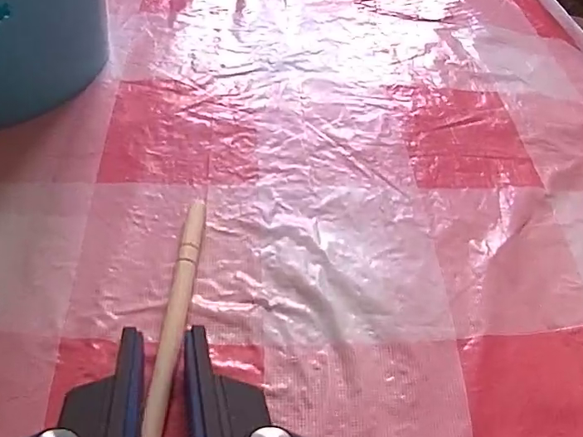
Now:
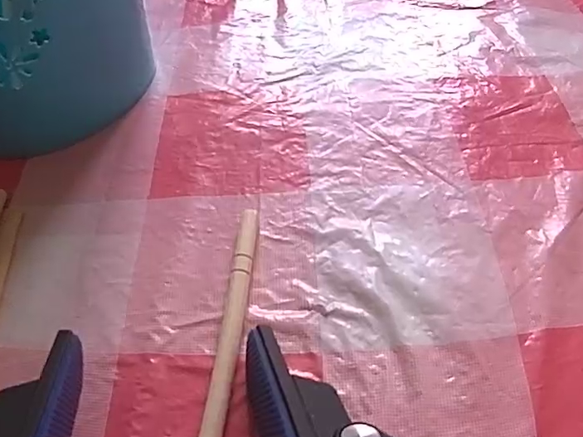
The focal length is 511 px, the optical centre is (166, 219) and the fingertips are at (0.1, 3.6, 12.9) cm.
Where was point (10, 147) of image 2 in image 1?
out of view
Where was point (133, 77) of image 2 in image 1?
[87, 59]
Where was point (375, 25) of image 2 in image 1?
[332, 28]
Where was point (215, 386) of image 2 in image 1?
[157, 373]
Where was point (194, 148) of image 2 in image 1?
[145, 135]
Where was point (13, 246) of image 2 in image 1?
out of view
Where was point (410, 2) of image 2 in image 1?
[369, 9]
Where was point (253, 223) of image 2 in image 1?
[200, 214]
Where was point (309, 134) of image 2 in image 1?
[260, 130]
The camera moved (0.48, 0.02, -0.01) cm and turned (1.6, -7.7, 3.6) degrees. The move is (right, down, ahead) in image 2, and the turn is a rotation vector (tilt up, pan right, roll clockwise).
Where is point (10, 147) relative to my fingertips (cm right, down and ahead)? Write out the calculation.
Same point in image 1: out of view, so can't triangulate
Depth by eye: about 20.2 cm
Right of the camera: about -6.4 cm
Down from the camera: about -3.0 cm
Offset = (right, down, depth) - fingertips = (-6.4, -3.0, 20.2) - (0.1, 3.6, 12.9) = (-6.5, -6.6, 7.3) cm
Would the fingertips close on that exact spot? no
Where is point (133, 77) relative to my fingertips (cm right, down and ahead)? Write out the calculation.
Same point in image 1: (87, 59)
Lens distortion: too large to triangulate
Depth by eye: about 20.5 cm
Right of the camera: about -1.4 cm
Down from the camera: about -5.9 cm
Offset = (right, down, depth) - fingertips = (-1.4, -5.9, 20.5) - (0.1, 3.6, 12.9) = (-1.5, -9.5, 7.6) cm
Would the fingertips close on that exact spot? no
